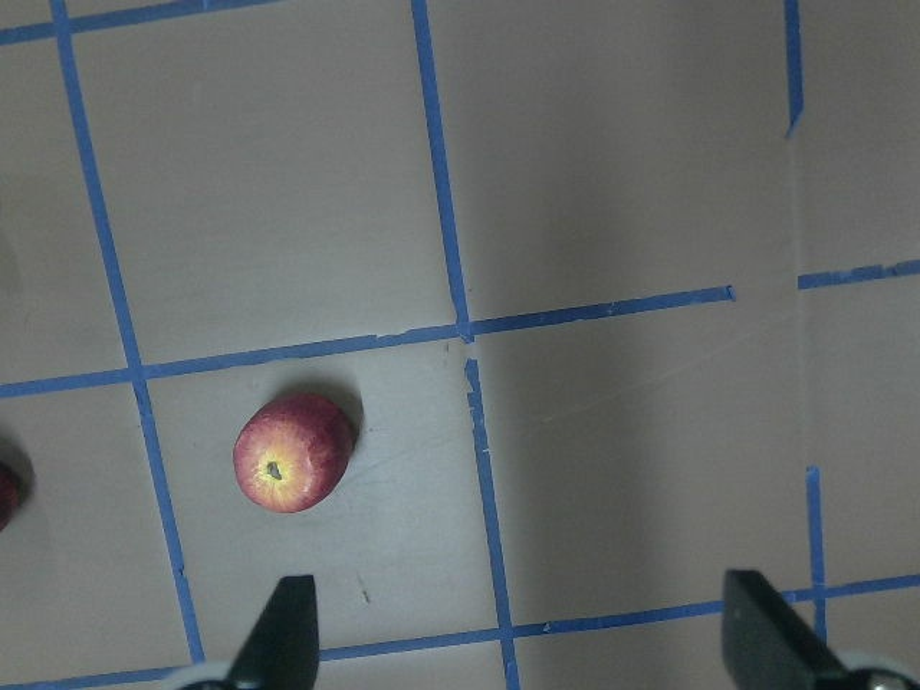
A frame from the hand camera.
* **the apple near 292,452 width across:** 8 cm
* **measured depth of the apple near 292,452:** 42 cm
